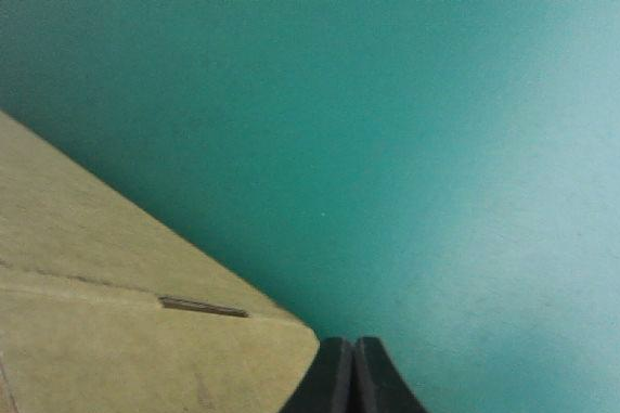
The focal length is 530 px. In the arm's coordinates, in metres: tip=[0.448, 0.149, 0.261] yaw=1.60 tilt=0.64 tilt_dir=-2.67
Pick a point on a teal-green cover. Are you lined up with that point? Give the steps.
Teal-green cover: pixel (488, 163)
Spot straight below the gripper: (444, 362)
Gap right in the picture: about 0.026 m
Gap up in the picture: about 0.108 m
Picture right, in the arm's axes = (cos(yaw), sin(yaw)) = (cos(1.60), sin(1.60)) = (-0.029, 1.000)
Picture up, in the arm's axes = (-sin(yaw), cos(yaw)) = (-1.000, -0.029)
Move = gap right * picture right + gap up * picture up = 0.026 * (-0.029, 1.000) + 0.108 * (-1.000, -0.029) = (-0.109, 0.023) m
New position = tip + move = (0.448, 0.149) + (-0.109, 0.023) = (0.339, 0.172) m
Distance to move = sqrt((-0.109)^2 + 0.023^2) = 0.111 m
Lined up (within 0.02 m)? 0.111 >= 0.02, so no
